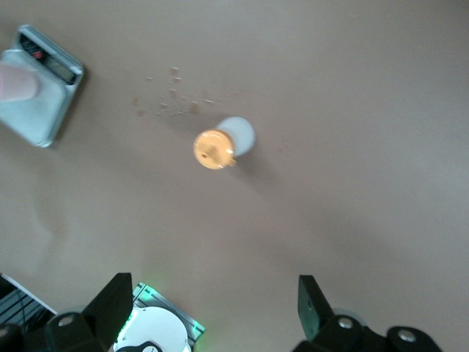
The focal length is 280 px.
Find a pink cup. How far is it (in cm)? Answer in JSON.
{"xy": [18, 82], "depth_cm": 50.4}
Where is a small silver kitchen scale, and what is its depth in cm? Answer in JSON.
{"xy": [34, 117], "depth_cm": 57.2}
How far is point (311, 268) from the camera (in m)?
0.579
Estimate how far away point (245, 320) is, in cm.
64.5
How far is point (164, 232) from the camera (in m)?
0.626
